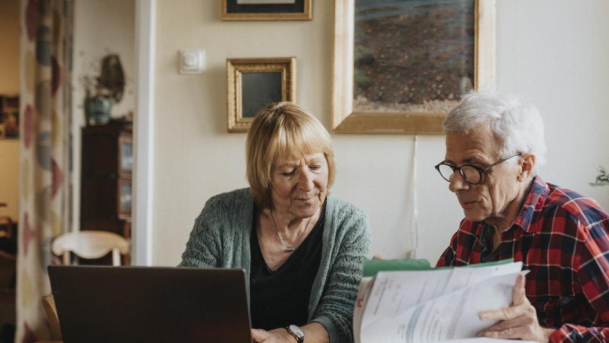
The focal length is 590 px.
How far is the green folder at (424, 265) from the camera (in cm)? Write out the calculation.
Edge pixels: (362, 273), (511, 259)
Physical span: about 21.3 cm
Span in the image = sqrt((511 - 362)^2 + (273 - 259)^2) = 150 px
Depth = focal length * physical span / span in the image = 590 * 21.3 / 150 = 83.8 cm
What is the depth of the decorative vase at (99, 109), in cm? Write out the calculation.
Edge pixels: (98, 93), (98, 125)
Physical span: about 22.7 cm
Span in the image = 125 - 93 = 32 px
Depth = focal length * physical span / span in the image = 590 * 22.7 / 32 = 418.5 cm
